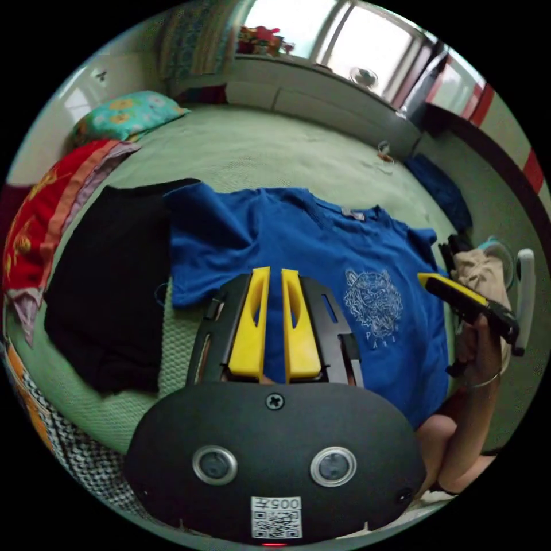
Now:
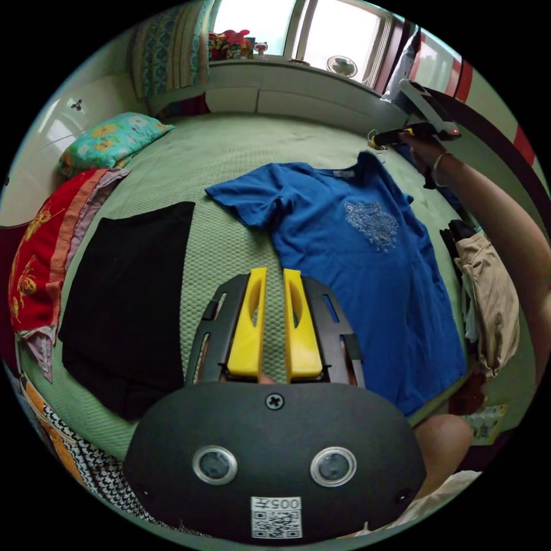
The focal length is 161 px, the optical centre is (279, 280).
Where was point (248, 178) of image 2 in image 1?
moved
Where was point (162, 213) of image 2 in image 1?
[166, 187]
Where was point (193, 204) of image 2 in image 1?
[198, 181]
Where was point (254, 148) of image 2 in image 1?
[266, 141]
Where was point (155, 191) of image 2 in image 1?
[162, 167]
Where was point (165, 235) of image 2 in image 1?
[165, 207]
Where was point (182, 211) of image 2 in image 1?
[187, 187]
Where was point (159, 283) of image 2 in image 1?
[152, 252]
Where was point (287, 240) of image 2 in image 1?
moved
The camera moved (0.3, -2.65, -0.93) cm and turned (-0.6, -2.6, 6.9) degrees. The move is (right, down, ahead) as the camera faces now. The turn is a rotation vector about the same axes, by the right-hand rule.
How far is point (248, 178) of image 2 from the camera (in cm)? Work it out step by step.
Match in image 1: it moved, so can't triangulate
Depth by eye: about 35.2 cm
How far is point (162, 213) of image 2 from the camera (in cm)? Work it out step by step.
Match in image 1: (166, 187)
Lens distortion: too large to triangulate
Depth by eye: about 27.6 cm
